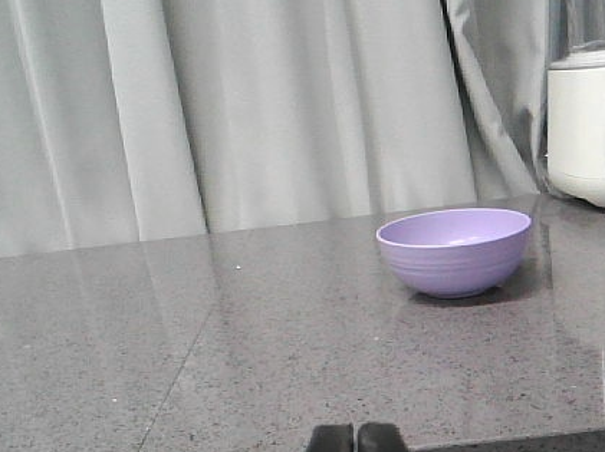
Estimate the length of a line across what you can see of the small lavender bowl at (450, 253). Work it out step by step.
Real span ≈ 11.7 cm
Opposite edges: (381, 253), (522, 253)
Apparent span = 522 − 381 = 141 px
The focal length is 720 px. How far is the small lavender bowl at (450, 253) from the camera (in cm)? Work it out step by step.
Depth = focal length × real span / apparent span = 720 × 11.7 / 141 = 59.7 cm
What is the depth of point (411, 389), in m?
0.47
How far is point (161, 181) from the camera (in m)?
0.99
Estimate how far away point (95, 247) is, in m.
1.02
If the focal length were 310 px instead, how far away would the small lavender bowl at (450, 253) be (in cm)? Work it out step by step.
Depth = focal length × real span / apparent span = 310 × 11.7 / 141 = 25.7 cm
